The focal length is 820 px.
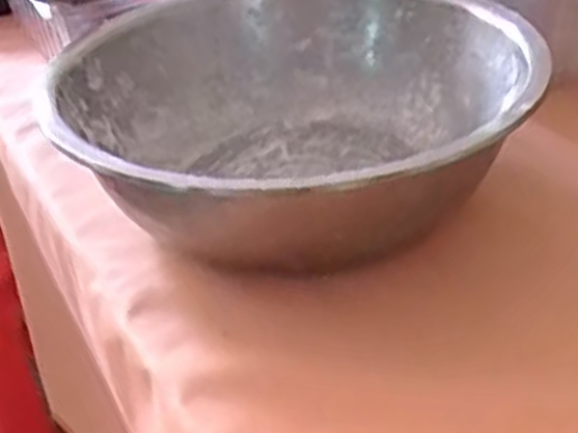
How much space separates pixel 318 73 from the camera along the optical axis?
736mm

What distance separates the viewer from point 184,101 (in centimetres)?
71.1

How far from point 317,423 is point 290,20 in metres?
0.415

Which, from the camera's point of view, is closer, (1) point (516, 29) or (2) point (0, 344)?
(1) point (516, 29)

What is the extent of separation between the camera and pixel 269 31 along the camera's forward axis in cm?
72.3

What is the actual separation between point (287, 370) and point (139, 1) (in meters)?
0.374

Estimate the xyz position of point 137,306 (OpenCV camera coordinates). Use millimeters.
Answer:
(-95, 57, 523)

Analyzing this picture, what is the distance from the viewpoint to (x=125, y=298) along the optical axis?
0.533 meters

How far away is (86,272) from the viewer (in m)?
0.570

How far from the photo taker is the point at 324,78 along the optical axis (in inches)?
29.02

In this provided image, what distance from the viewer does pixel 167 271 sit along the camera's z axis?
540mm

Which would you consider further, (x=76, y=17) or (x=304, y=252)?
(x=76, y=17)

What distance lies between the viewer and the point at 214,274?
527 millimetres

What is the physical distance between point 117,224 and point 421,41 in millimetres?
291

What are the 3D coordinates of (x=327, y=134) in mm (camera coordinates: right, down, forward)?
(33, -70, 699)

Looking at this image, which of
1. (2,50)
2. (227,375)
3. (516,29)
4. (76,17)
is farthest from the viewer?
(2,50)

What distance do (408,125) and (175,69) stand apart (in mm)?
202

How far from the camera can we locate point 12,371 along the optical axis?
1068 millimetres

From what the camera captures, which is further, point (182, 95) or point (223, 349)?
point (182, 95)

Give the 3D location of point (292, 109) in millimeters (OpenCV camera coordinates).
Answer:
(3, -95, 733)

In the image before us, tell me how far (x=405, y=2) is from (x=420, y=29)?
0.026 m

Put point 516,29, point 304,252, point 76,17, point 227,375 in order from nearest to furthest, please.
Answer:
point 227,375 < point 304,252 < point 516,29 < point 76,17

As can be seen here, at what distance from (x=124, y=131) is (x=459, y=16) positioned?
11.07 inches
